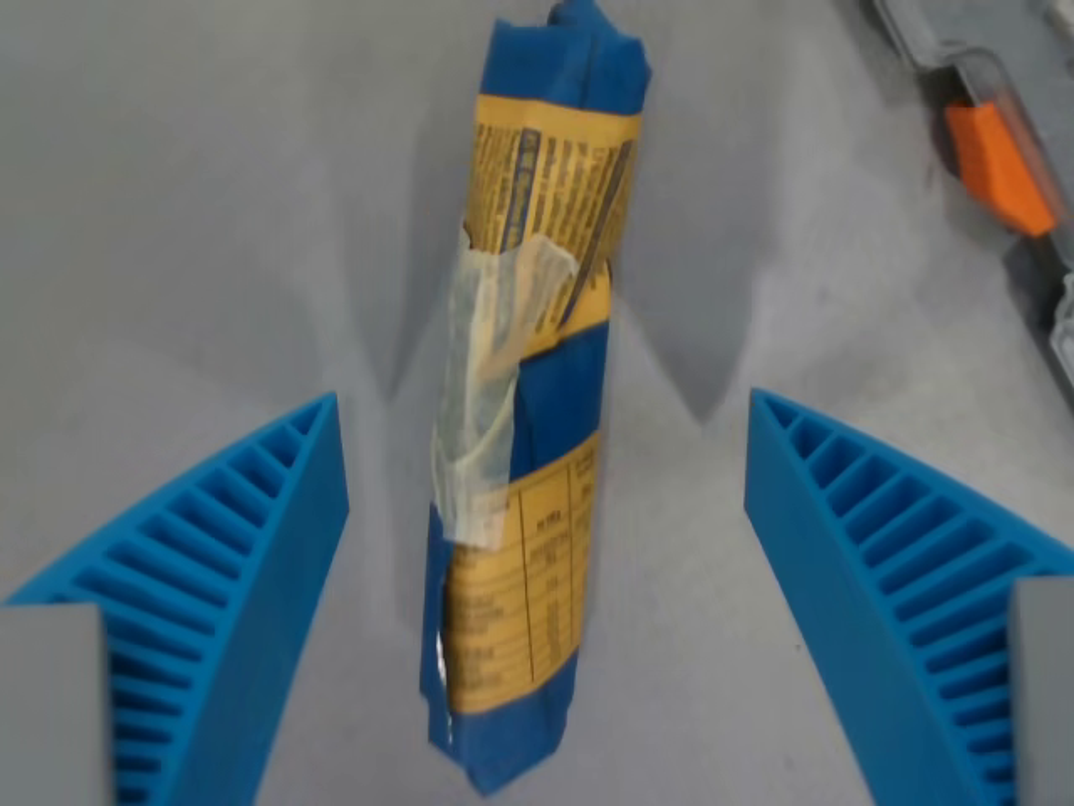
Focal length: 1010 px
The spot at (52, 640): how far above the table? About 4.8 inches.
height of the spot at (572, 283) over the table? About 1.1 inches.
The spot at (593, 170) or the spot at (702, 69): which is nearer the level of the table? The spot at (702, 69).
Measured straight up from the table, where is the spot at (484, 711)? About 1.4 inches.
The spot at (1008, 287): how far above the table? About 0.0 inches.
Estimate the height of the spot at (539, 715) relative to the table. About 1.1 inches.
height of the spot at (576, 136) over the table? About 1.5 inches.
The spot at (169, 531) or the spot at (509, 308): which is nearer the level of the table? The spot at (509, 308).
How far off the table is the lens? About 7.9 inches.
